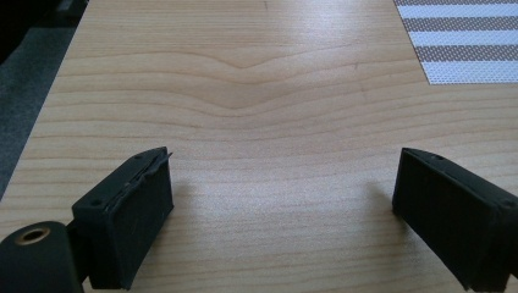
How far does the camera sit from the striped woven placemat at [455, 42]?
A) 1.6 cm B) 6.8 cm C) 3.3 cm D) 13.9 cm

D

